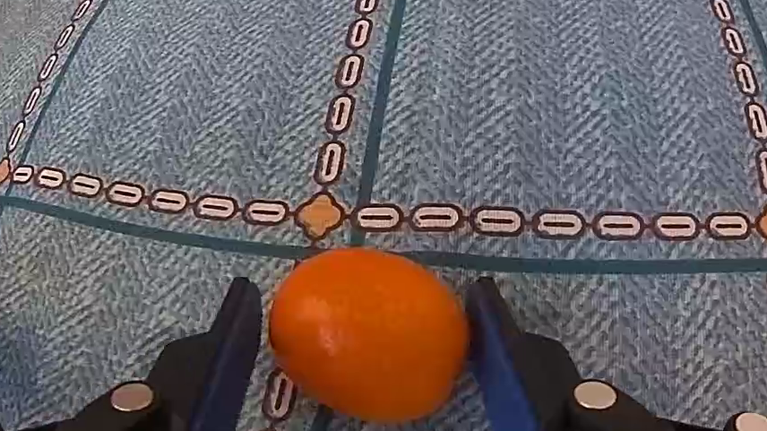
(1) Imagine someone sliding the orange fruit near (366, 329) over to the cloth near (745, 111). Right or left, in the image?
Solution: right
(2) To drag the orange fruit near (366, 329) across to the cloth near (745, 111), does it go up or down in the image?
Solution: up
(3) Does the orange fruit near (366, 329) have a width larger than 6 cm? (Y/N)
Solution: N
